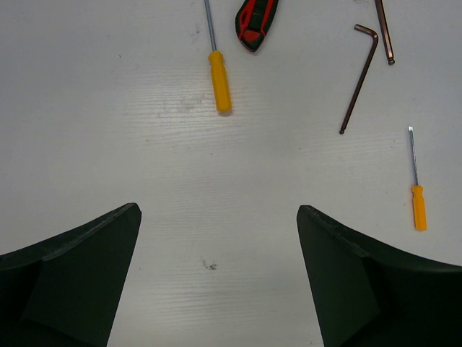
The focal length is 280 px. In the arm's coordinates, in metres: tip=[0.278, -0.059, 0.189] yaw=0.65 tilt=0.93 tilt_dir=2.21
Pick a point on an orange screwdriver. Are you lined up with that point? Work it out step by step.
Orange screwdriver: pixel (219, 79)
Going straight down, the gripper lands at: (222, 200)
Error right in the picture ≈ -0.004 m
Error up in the picture ≈ 0.134 m
Picture right, in the arm's axes = (cos(yaw), sin(yaw)) = (cos(0.65), sin(0.65)) = (0.796, 0.605)
Picture up, in the arm's axes = (-sin(yaw), cos(yaw)) = (-0.605, 0.796)
Move = error right × picture right + error up × picture up = -0.004 × (0.796, 0.605) + 0.134 × (-0.605, 0.796) = (-0.084, 0.104) m
Goal = tip + move = (0.278, -0.059) + (-0.084, 0.104) = (0.194, 0.045) m
Length of the move = √((-0.084)² + 0.104²) = 0.134 m
Lined up (within 0.02 m)? 0.134 ≥ 0.02, so no
